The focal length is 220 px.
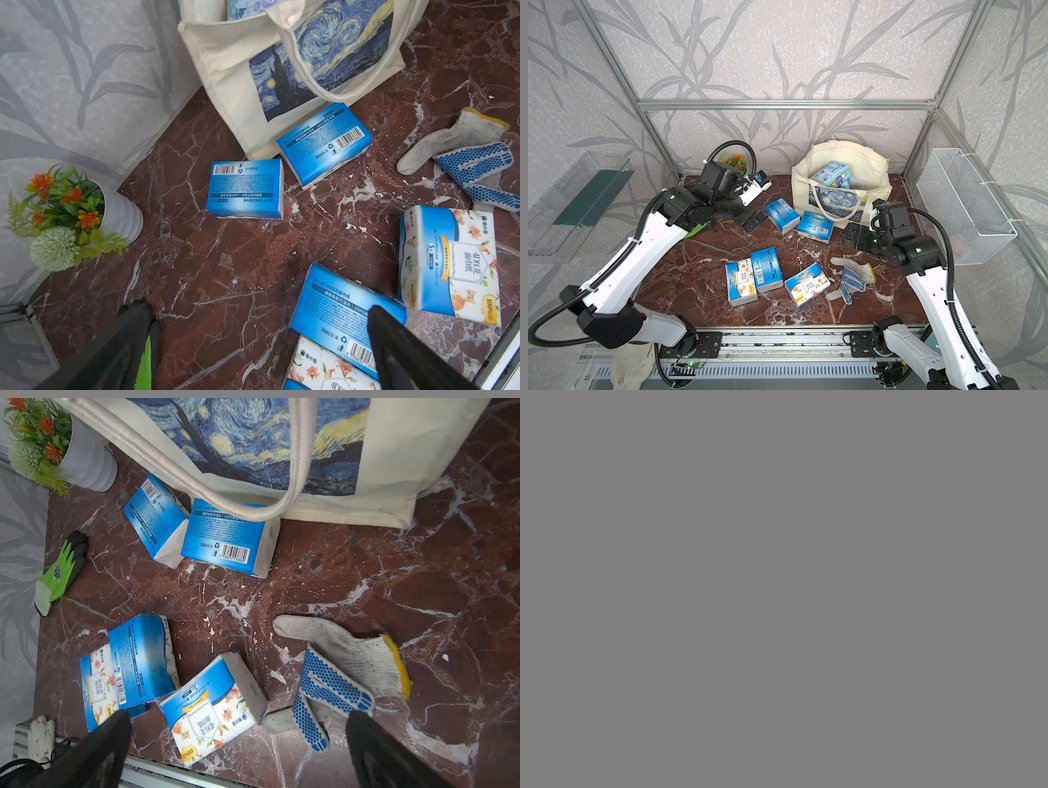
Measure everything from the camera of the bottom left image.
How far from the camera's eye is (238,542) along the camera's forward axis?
0.30 metres

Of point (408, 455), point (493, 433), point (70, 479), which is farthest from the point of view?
point (70, 479)

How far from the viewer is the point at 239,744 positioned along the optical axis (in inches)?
13.68

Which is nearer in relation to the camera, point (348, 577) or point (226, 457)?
point (226, 457)

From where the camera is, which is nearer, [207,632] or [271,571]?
[271,571]

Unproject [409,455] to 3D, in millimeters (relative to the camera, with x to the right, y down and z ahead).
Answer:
(127, -111, 204)

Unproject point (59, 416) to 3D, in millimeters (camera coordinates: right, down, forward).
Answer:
(-404, -332, 399)

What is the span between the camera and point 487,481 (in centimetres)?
28.8

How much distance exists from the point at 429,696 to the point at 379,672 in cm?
5.6

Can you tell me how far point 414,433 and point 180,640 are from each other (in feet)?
1.33

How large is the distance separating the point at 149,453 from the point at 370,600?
30.5 centimetres

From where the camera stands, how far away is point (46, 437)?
0.39 meters

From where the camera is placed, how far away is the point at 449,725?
273mm

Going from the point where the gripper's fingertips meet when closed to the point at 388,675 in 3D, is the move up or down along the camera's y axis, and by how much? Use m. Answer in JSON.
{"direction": "down", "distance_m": 0.044}

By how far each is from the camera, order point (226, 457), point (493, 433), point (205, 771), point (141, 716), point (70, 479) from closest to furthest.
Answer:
1. point (226, 457)
2. point (493, 433)
3. point (205, 771)
4. point (141, 716)
5. point (70, 479)

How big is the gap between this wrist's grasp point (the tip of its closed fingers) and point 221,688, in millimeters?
209

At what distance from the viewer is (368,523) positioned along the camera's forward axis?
0.32 meters

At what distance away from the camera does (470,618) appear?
27.8 cm

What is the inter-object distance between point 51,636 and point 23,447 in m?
0.43

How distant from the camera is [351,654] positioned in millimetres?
304

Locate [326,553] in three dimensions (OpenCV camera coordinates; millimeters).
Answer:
(96, -55, 337)

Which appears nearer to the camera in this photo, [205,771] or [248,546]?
[248,546]

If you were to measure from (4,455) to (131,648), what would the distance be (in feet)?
2.44

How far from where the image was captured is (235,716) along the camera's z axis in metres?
0.28

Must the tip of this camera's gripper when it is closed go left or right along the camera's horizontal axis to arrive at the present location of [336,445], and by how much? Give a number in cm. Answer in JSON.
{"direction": "right", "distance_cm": 7.9}

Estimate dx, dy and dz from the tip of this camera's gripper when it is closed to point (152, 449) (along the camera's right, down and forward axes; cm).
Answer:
(-9.1, -17.6, 10.1)
